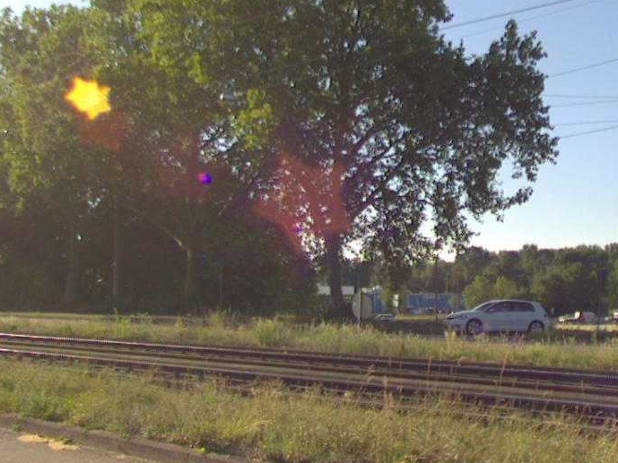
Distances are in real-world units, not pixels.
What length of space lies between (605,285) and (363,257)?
11454 mm

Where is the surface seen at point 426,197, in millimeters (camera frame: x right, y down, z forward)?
(5479, -1532, 41023)

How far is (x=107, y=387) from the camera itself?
35.9ft

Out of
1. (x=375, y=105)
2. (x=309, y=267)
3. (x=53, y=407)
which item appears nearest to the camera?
(x=53, y=407)

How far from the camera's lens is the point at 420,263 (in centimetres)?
4605

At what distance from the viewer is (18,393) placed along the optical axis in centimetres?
1046

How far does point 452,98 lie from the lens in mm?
35481

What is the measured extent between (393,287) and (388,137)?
8522 mm

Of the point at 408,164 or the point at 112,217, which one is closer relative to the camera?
the point at 408,164

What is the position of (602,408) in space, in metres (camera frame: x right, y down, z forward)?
(3.34, 1.96, 9.87)

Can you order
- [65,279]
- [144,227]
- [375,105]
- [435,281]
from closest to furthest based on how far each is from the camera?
[435,281] → [375,105] → [144,227] → [65,279]

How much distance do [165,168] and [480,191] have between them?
60.4 feet

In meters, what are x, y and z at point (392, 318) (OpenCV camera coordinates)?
(4.21, 4.21, 44.40)

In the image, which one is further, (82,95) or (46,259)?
(46,259)

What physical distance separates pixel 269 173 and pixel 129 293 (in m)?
18.9

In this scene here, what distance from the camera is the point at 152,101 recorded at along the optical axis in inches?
1794

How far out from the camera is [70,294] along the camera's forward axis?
56.9 metres

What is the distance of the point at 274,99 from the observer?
34136 millimetres

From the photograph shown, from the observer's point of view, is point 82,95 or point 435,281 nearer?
point 435,281

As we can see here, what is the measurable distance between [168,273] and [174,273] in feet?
1.77

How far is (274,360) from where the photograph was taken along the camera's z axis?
17.7 m

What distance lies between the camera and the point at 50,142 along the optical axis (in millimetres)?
42070

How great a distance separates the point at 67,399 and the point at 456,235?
34599mm
